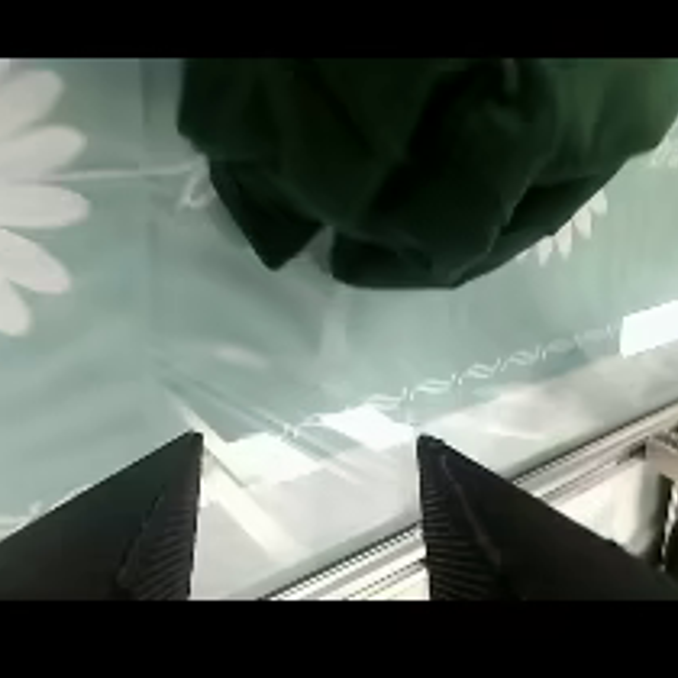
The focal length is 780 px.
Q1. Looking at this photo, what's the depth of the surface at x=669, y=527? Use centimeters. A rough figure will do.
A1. approx. 57 centimeters

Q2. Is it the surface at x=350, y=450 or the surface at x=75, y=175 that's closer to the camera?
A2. the surface at x=75, y=175

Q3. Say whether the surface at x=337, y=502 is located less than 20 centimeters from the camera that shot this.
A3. nope

